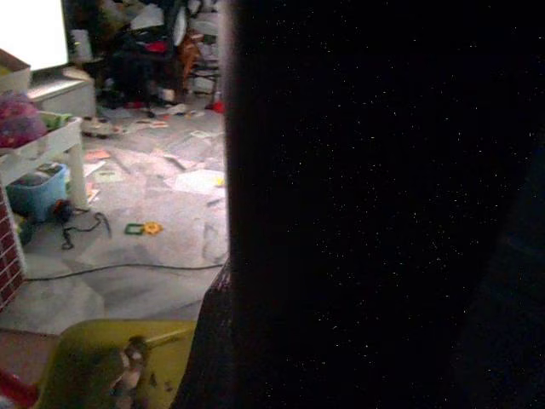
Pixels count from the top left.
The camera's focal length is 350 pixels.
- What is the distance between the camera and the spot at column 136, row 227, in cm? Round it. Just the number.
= 139
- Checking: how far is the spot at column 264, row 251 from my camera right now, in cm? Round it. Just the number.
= 6
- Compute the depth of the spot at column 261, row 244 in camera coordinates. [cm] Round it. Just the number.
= 6
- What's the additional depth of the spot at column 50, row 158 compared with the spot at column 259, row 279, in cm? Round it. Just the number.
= 108
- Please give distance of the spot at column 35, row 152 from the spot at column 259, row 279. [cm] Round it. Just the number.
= 125
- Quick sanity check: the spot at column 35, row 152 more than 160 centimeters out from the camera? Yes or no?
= No.
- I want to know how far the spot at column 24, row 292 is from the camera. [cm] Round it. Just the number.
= 102
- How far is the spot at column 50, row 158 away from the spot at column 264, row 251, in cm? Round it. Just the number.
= 132
